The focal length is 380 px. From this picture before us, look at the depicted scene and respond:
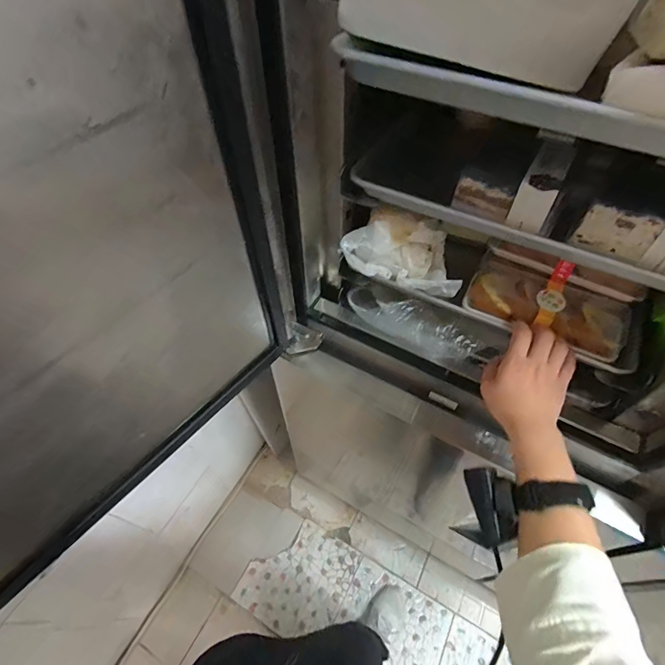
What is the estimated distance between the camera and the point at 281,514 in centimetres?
125.7

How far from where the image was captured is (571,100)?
0.971 feet

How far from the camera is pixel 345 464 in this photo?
136.4 centimetres

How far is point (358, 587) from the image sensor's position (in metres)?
1.130

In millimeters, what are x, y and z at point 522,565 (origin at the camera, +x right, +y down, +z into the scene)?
(163, 199, 324)

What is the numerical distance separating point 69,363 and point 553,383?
1.600ft

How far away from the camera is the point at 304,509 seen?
50.03 inches

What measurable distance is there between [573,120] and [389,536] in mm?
1231

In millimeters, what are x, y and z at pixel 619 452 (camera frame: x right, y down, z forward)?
(374, 156, 494)

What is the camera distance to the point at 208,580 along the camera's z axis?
45.00 inches

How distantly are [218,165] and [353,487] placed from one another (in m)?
1.214

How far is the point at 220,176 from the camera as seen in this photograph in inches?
13.43

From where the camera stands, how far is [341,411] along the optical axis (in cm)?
144.6

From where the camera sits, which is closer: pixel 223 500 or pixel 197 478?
pixel 197 478

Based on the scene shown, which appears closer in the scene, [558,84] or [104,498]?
[558,84]

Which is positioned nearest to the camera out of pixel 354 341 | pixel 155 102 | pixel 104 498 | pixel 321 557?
pixel 155 102

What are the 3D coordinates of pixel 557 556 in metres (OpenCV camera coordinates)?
(0.181, 0.180, 0.304)

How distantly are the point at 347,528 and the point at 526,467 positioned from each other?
101.3 cm

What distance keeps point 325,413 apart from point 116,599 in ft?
2.649

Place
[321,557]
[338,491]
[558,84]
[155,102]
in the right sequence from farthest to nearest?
[338,491]
[321,557]
[558,84]
[155,102]

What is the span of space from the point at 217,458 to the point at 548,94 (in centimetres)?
109.4

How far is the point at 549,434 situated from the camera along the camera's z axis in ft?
1.281

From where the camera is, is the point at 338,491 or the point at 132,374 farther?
the point at 338,491
